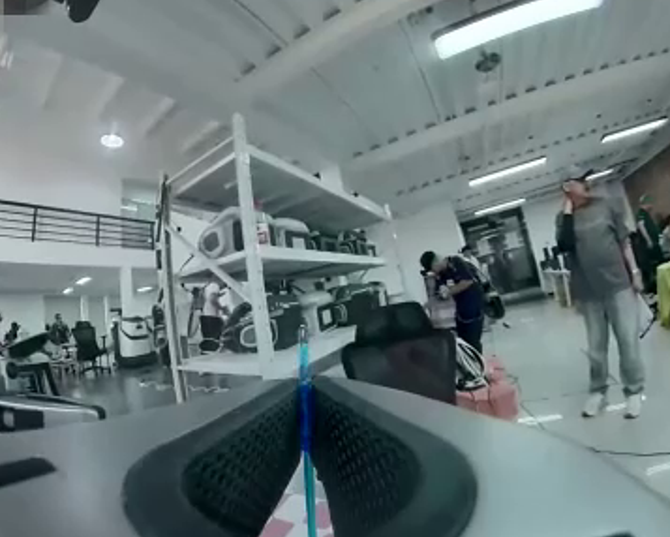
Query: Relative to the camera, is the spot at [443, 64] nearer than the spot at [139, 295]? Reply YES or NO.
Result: YES
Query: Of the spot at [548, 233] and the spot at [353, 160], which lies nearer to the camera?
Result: The spot at [353, 160] is closer to the camera.
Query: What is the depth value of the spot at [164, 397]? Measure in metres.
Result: Maybe 3.34 meters.
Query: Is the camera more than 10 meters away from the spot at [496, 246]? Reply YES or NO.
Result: NO
